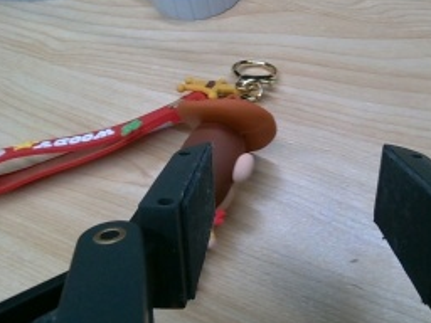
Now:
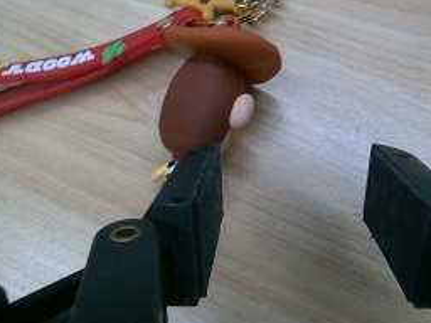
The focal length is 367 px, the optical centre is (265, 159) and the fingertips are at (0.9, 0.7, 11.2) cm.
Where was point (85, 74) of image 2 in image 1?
[105, 147]
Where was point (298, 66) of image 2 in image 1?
[291, 135]
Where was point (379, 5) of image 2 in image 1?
[357, 85]
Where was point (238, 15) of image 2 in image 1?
[238, 95]
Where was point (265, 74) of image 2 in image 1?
[263, 137]
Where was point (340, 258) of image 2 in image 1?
[344, 304]
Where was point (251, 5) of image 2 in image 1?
[249, 88]
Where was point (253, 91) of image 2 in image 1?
[253, 154]
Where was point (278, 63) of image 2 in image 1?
[274, 127]
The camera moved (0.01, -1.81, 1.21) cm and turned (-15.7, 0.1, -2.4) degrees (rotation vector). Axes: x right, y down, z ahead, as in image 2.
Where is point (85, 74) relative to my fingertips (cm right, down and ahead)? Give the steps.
Same point in image 1: (105, 147)
Lens distortion: small
Without the rotation = (105, 147) rotated by (15.7, -0.1, 2.4) degrees = (99, 35)
Disparity in y = 35 - 74 = -39 px
Pixels from centre = 35 - 159 = -124 px
Depth = (focal length * move down - pixels from centre * move ahead) / disparity = (367 * (-1.81) - (-124) * 1.21) / (-39) = (-664.27 - (-150.04)) / (-39) = -514.23 / (-39) = 13.2 cm
Right of the camera = (x - centre x) * depth / focal length = (85 - 265) * 13.2 / 367 = -6.5 cm
Down from the camera = (y - centre y) * depth / focal length = (74 - 159) * 13.2 / 367 = -3.1 cm
From the fingertips = (right, down, depth) - fingertips = (-6.5, -3.1, 13.2) - (0.9, 0.7, 11.2) = (-7.4, -3.8, 2.0) cm
Between the fingers? no
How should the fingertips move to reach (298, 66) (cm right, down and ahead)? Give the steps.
Same point in image 1: (291, 135)
Lens distortion: small
Without the rotation = (291, 135) rotated by (15.7, -0.1, 2.4) degrees = (295, 31)
Disparity in y = 31 - 66 = -35 px
Pixels from centre = 31 - 159 = -128 px
Depth = (focal length * move down - pixels from centre * move ahead) / disparity = (367 * (-1.81) - (-128) * 1.21) / (-35) = (-664.27 - (-154.88)) / (-35) = -509.39 / (-35) = 14.6 cm
Right of the camera = (x - centre x) * depth / focal length = (298 - 265) * 14.6 / 367 = 1.3 cm
Down from the camera = (y - centre y) * depth / focal length = (66 - 159) * 14.6 / 367 = -3.7 cm
From the fingertips = (right, down, depth) - fingertips = (1.3, -3.7, 14.6) - (0.9, 0.7, 11.2) = (0.4, -4.4, 3.4) cm
Between the fingers? no
